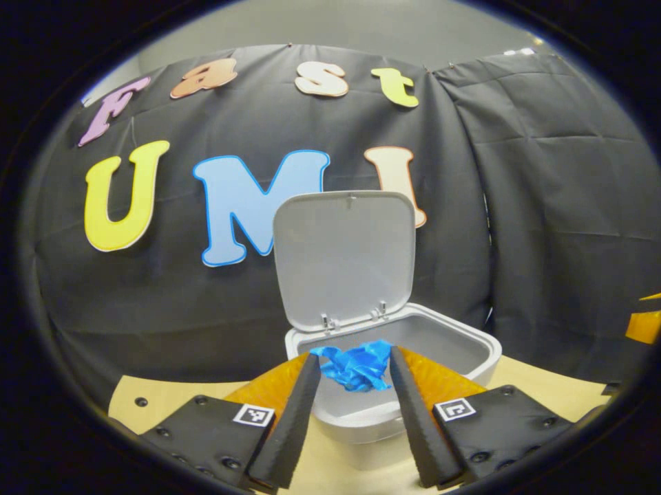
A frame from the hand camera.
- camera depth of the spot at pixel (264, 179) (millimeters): 600
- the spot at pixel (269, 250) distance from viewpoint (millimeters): 610
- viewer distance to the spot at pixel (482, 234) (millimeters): 767
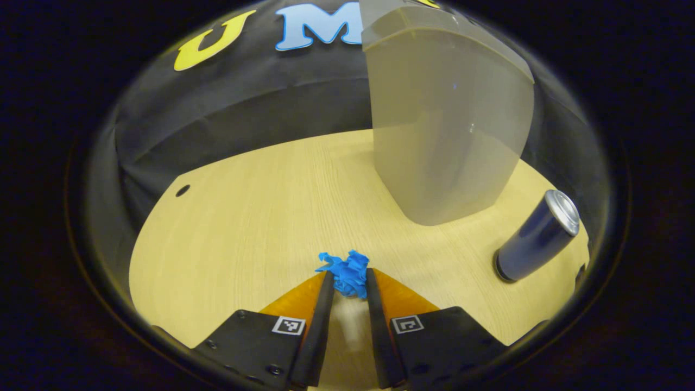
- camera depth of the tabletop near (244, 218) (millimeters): 259
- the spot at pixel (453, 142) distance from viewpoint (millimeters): 122
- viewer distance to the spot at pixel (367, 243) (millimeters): 208
